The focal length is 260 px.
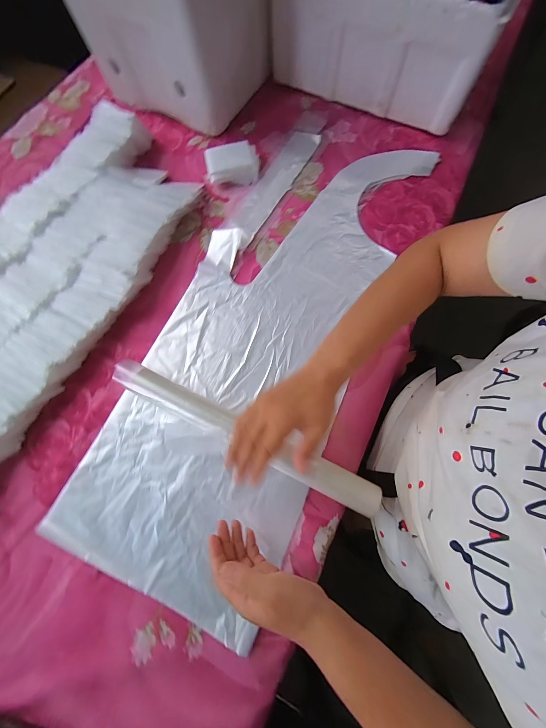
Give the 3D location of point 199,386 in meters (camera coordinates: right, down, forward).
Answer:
(-0.113, 0.035, 0.394)

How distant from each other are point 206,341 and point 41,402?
24.9 cm

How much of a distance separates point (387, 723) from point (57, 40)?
5.796 feet

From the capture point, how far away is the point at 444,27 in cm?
40.7

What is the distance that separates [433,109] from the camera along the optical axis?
488 mm

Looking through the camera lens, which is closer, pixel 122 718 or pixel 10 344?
pixel 122 718

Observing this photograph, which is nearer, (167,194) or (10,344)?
(10,344)

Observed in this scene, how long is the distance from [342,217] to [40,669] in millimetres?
758

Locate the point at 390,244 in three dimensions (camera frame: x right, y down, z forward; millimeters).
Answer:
(205, -209, 448)

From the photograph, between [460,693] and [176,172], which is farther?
[176,172]

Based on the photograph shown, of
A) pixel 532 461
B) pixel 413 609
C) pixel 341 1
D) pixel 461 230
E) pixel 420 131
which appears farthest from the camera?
pixel 420 131

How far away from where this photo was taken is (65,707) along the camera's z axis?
0.285 meters

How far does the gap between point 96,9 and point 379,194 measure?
563mm

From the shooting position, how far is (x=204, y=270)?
0.444m

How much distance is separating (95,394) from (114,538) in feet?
0.659

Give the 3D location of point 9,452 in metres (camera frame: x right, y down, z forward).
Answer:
(-0.374, 0.125, 0.362)

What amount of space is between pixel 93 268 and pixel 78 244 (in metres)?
0.057

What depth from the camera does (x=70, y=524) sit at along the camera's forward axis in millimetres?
335

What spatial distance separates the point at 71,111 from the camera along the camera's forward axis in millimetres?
566

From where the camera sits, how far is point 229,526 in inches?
11.92

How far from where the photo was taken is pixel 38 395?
0.361m

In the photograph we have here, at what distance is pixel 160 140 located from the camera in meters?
0.537

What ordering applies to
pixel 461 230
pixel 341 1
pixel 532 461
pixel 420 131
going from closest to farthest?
pixel 532 461
pixel 461 230
pixel 341 1
pixel 420 131
